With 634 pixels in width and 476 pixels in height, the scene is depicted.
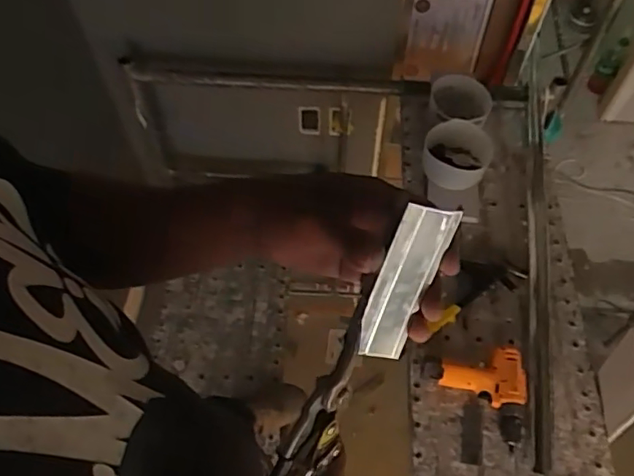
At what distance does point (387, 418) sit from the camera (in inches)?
109.57

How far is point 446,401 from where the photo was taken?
1079 millimetres

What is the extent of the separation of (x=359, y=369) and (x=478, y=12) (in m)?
1.864

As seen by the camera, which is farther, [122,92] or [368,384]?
[368,384]

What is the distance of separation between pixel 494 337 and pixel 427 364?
0.180m

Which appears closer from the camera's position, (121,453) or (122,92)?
(121,453)

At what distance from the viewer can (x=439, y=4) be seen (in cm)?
159.3

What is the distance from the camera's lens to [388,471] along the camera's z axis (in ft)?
8.692

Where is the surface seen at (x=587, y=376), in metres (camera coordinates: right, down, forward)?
(0.554, 0.284, 1.103)

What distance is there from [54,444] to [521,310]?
1092mm

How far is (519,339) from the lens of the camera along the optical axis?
1160 mm

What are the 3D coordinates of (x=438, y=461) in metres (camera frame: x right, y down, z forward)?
(0.229, 0.423, 1.021)

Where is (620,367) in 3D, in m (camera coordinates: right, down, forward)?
(0.614, 0.263, 1.088)

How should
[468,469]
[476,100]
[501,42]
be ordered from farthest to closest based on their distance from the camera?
[501,42], [476,100], [468,469]

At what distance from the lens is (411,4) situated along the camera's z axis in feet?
5.315

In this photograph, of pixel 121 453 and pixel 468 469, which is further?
pixel 468 469

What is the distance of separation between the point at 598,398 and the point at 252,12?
4.681 ft

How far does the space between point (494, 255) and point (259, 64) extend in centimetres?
85.5

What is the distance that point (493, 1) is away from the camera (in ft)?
5.024

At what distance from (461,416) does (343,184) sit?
2.728 feet

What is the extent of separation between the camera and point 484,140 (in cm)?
132.1

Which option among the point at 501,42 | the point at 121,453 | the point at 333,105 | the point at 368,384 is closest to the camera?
the point at 121,453

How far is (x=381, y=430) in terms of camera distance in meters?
2.756
